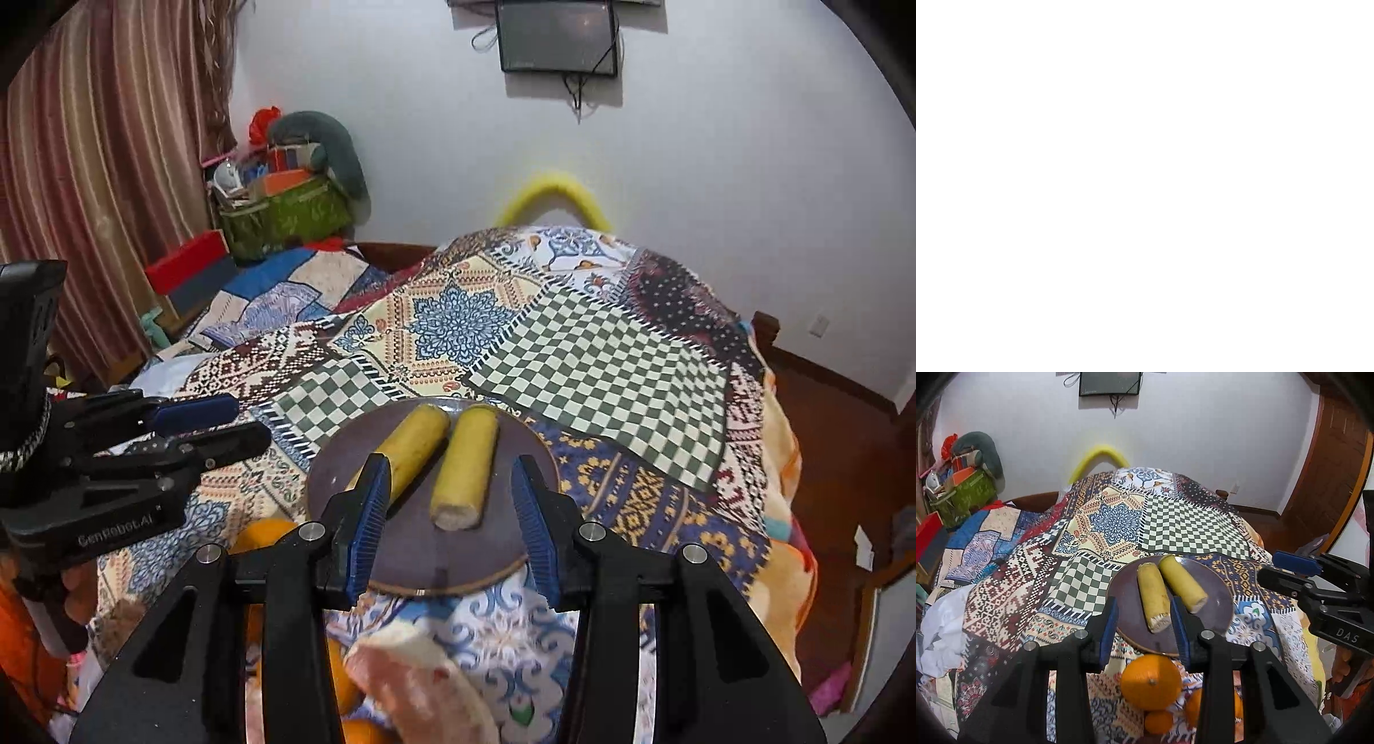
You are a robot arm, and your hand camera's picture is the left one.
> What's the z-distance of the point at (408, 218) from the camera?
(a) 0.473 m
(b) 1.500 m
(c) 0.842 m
(b)
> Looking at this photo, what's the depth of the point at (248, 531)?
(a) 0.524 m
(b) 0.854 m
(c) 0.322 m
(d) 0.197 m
(d)
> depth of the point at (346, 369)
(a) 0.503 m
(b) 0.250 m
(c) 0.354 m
(c)
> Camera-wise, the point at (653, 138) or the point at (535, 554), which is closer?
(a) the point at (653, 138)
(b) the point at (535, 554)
(b)
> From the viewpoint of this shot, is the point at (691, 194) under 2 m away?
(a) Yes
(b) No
(a)
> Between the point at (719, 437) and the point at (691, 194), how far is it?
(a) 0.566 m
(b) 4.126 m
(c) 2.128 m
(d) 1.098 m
(d)
